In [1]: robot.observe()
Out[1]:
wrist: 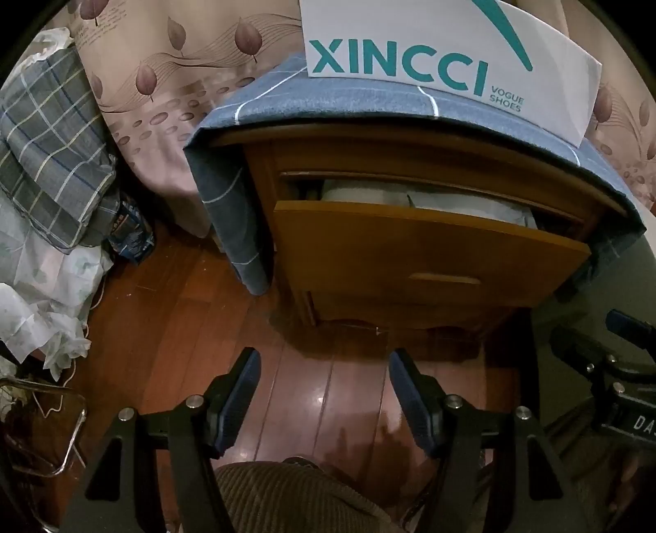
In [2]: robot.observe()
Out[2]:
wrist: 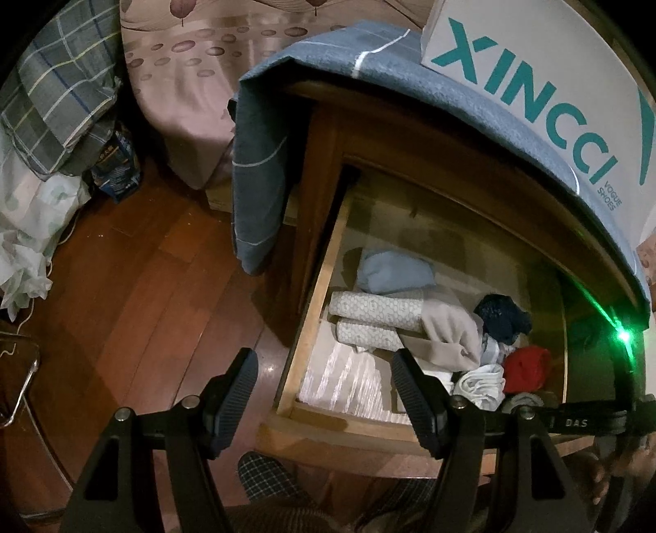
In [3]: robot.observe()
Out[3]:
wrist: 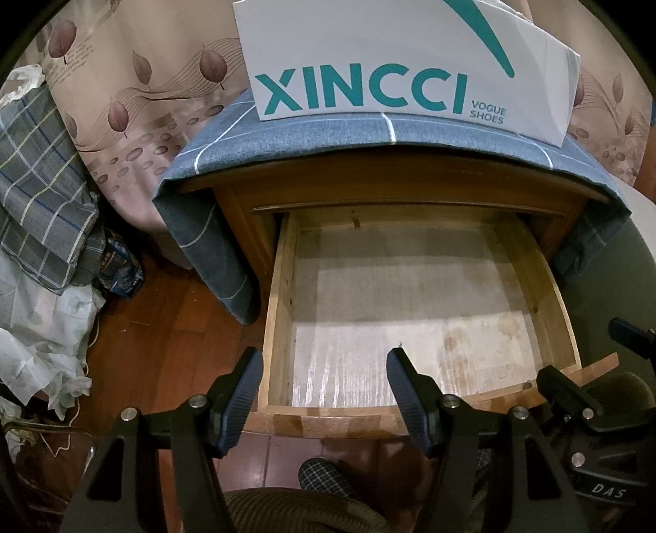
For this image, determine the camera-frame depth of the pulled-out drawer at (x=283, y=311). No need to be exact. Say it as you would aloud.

two hundred seventy-two millimetres

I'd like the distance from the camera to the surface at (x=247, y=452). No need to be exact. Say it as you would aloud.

four hundred thirty-two millimetres

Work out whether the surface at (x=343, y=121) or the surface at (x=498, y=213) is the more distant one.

the surface at (x=498, y=213)

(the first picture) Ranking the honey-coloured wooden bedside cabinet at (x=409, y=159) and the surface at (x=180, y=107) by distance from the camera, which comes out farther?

the surface at (x=180, y=107)

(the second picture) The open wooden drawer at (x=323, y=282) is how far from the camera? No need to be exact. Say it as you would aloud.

two hundred three millimetres

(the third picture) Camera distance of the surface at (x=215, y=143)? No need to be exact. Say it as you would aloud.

one hundred fifty millimetres

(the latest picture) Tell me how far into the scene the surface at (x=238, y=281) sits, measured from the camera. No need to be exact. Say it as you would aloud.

three hundred twenty-five millimetres

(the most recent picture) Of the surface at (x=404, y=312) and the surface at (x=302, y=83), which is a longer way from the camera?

the surface at (x=404, y=312)

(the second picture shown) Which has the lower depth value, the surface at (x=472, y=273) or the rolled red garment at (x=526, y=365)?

the rolled red garment at (x=526, y=365)

